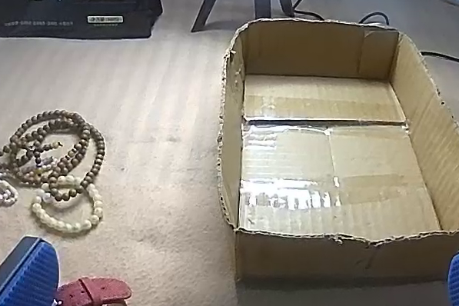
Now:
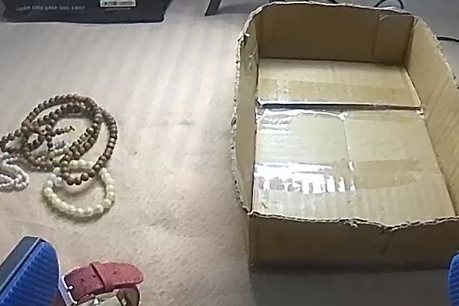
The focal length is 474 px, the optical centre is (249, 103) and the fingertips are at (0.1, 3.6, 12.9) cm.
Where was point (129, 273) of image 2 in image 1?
[117, 289]
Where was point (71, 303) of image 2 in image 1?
out of view
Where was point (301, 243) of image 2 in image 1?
[286, 258]
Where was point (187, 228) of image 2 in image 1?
[174, 244]
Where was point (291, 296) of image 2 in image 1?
out of view
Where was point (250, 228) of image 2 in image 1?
[236, 244]
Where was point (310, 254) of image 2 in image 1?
[296, 269]
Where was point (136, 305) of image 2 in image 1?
out of view
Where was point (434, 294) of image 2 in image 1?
out of view
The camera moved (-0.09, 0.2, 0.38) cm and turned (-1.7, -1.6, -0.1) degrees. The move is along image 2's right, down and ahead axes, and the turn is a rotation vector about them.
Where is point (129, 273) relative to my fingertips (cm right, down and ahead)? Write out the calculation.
In image 1: (117, 289)
Lens distortion: too large to triangulate
Depth by eye: about 25.9 cm
Right of the camera: about -7.0 cm
Down from the camera: about 10.0 cm
Offset = (right, down, depth) - fingertips = (-7.0, 10.0, 25.9) - (0.1, 3.6, 12.9) = (-7.1, 6.4, 13.0) cm
Between the fingers? no
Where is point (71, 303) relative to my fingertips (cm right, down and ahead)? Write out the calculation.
In image 1: out of view, so can't triangulate
Depth by eye: about 23.1 cm
Right of the camera: about -9.8 cm
Down from the camera: about 11.0 cm
Offset = (right, down, depth) - fingertips = (-9.8, 11.0, 23.1) - (0.1, 3.6, 12.9) = (-9.9, 7.4, 10.2) cm
Between the fingers? no
